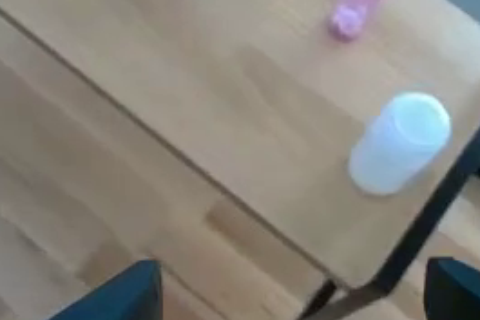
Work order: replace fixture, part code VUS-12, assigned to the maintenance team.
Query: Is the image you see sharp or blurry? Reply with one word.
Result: Blurry
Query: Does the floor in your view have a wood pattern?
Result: Yes, it does.
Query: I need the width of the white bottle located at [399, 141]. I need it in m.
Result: about 0.033 meters
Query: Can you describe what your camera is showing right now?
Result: I see a white cylindrical object and part of a small pink object on a light wooden surface with a dark metal frame, above a wood-patterned floor, with dark gripper tips at the bottom.
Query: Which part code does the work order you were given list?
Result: The work order lists part code VUS-12.
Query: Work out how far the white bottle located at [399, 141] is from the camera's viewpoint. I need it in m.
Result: about 0.266 meters
